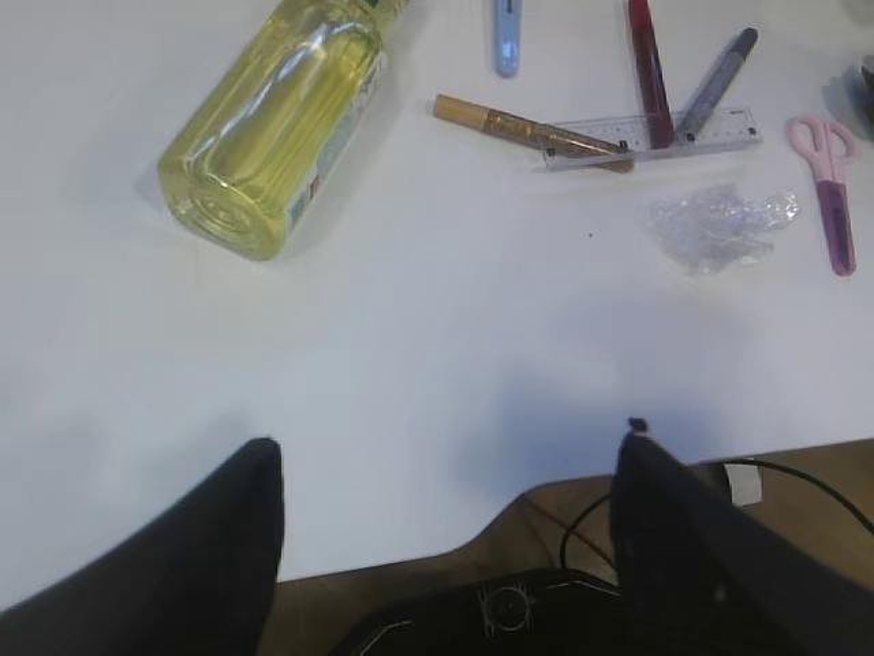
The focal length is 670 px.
to point at the bottle how must the gripper move in left right and up down left: 0.089 m; up: 0.024 m
Ignoring left-right and up-down, how far ahead of the fingers along the gripper's pointing direction is the bottle? 0.203 m
